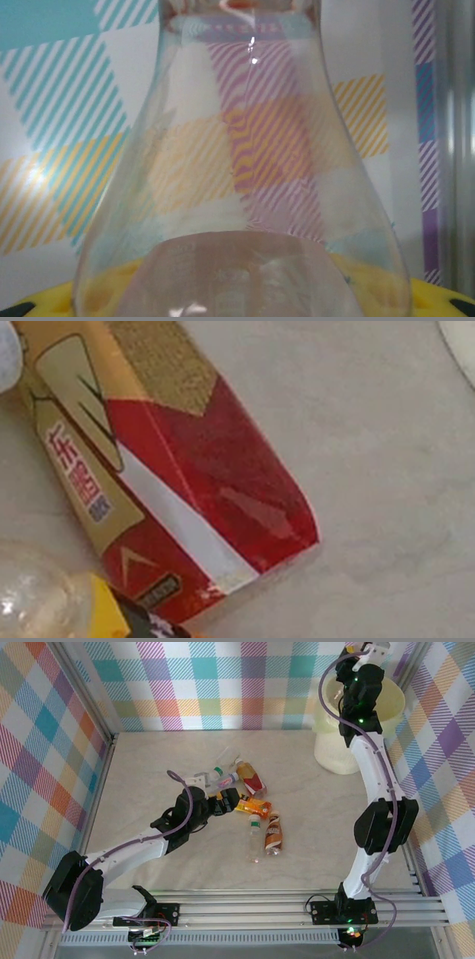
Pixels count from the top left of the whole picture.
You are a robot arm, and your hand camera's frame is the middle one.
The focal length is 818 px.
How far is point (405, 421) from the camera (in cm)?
47.1
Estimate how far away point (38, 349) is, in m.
0.276
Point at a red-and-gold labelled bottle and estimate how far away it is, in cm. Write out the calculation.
Position in the image: (152, 438)
Edges: (36, 427), (192, 342)
Size in pixels = √((192 - 36)² + (427 - 342)²) = 178 px
Physical size ≈ 6.2 cm
Distance from the camera = focal length × physical size / size in pixels = 818 × 6.2 / 178 = 28.5 cm
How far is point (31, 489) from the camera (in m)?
0.300
